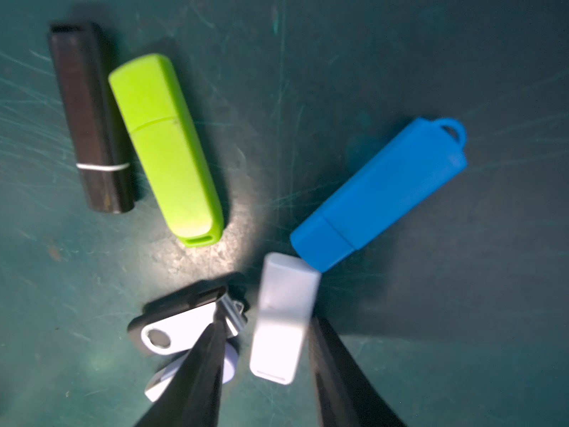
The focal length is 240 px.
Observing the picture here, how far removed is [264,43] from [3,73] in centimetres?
9.6

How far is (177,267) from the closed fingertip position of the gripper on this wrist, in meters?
0.045

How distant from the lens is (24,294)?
4.53 inches

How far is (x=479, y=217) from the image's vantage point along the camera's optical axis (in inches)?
3.16

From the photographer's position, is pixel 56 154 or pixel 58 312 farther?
pixel 58 312

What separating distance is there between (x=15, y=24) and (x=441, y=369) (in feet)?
0.637

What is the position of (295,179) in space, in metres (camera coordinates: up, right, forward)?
(0.011, 0.003, 0.081)

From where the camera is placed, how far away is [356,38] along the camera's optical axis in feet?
0.214

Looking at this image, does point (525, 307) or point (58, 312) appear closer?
point (525, 307)

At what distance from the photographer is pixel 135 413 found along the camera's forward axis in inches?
5.59

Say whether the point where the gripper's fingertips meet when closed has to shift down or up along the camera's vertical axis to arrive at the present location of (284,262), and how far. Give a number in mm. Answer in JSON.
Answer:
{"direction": "up", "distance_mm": 31}

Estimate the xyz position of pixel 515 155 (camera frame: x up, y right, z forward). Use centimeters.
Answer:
(1.5, 6.4, 7.3)

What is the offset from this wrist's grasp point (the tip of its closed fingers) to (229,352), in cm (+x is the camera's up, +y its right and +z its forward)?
(-1.0, -1.6, 1.0)

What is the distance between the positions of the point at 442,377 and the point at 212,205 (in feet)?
0.364

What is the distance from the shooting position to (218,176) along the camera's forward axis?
0.270ft

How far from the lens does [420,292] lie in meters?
0.092

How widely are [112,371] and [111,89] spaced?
0.141 meters

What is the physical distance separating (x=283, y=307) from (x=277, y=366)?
0.027 meters

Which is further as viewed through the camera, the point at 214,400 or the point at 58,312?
the point at 58,312

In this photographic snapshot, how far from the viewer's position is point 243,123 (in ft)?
0.246

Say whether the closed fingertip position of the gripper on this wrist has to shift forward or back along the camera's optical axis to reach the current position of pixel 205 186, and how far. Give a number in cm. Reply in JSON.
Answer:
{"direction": "back", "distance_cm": 2.0}

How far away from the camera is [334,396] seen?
0.071 meters

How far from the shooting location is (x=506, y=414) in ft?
0.356

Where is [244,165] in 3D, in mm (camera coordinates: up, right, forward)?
(15, -14, 80)

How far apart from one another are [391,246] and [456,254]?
2.0 cm
